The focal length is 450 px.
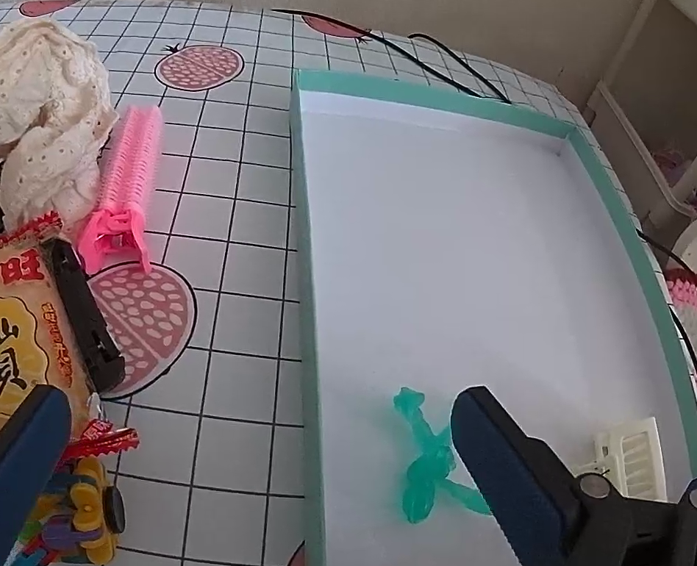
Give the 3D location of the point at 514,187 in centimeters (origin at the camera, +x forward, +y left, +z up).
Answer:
(29.5, -11.7, 6.3)

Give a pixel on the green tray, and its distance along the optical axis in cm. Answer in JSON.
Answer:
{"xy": [306, 269], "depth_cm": 19.4}

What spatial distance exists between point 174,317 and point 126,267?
0.036 meters

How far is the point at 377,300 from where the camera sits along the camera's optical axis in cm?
21.7

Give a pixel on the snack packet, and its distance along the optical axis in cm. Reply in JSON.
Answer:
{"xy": [7, 337], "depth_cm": 10.9}

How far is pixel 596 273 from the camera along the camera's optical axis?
274mm

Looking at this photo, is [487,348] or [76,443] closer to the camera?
[76,443]

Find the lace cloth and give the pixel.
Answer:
(33, 115)

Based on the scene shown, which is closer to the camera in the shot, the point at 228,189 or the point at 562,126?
the point at 228,189

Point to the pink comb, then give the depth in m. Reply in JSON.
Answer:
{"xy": [129, 181], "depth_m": 0.191}

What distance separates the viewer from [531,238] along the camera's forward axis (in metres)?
0.272

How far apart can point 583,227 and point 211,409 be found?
273mm

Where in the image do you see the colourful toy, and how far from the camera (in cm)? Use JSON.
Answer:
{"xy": [73, 520], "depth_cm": 10.3}

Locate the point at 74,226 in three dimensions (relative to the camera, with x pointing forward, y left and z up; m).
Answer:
(0.169, 0.117, 0.024)

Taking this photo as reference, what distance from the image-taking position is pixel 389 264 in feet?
0.757

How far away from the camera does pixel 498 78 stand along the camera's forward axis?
40.3cm

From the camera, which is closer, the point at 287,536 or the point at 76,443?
the point at 76,443

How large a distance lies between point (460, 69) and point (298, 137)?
241mm

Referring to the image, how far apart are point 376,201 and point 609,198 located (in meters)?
0.183

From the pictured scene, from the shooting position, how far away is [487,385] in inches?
8.19

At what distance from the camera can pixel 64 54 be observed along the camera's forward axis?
5.93 inches

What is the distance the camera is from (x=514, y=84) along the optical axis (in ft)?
1.328
